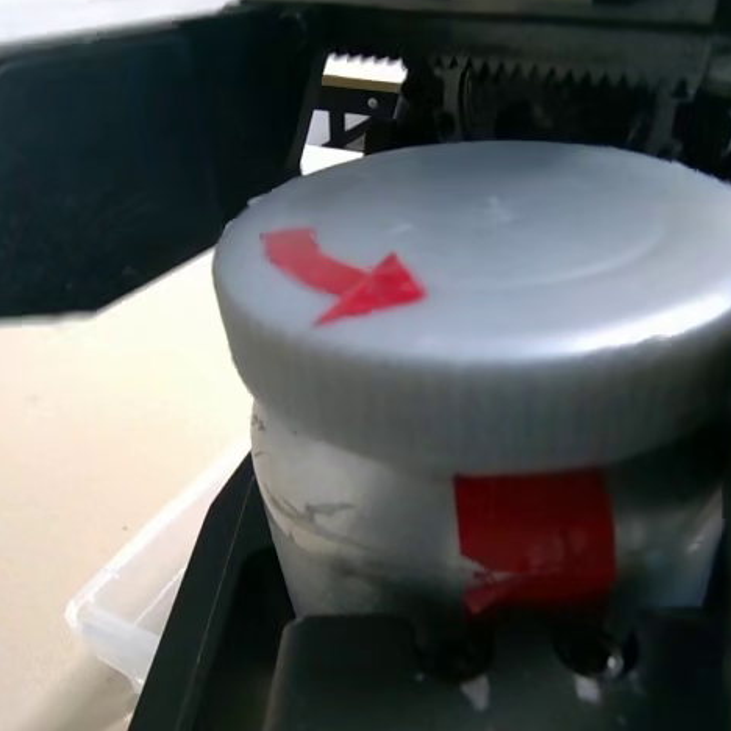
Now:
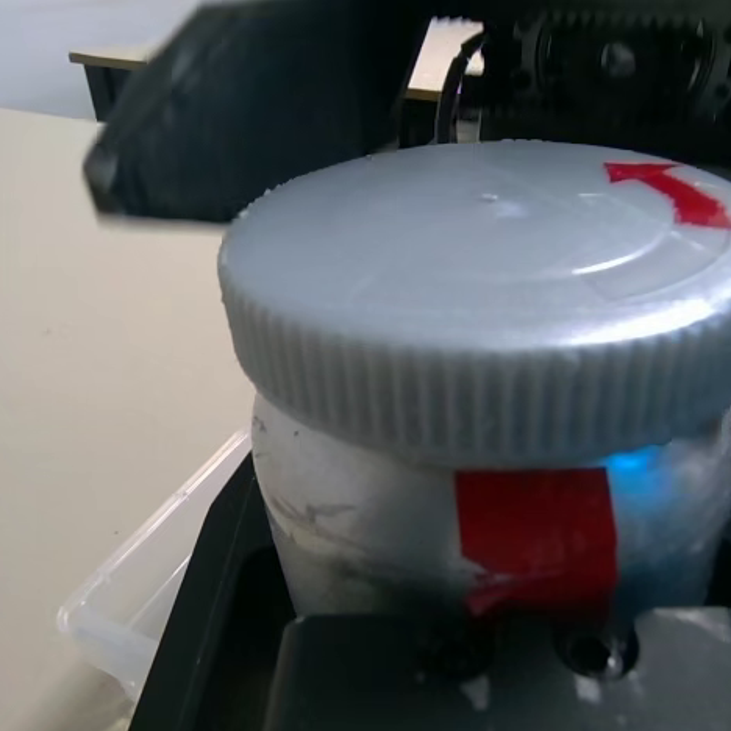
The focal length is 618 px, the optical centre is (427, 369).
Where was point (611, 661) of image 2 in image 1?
on the gripper
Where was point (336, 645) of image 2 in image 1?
on the gripper
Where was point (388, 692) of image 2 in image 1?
on the gripper
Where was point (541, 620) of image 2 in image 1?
on the gripper
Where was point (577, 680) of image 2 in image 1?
on the gripper
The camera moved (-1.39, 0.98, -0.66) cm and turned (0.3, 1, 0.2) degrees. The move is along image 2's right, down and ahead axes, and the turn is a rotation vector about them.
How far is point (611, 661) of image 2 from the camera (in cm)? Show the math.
Same point in image 1: it moves with the camera, so can't triangulate
Estimated depth ≈ 5.9 cm
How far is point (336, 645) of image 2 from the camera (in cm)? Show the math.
Same point in image 1: it moves with the camera, so can't triangulate
Estimated depth ≈ 6.1 cm
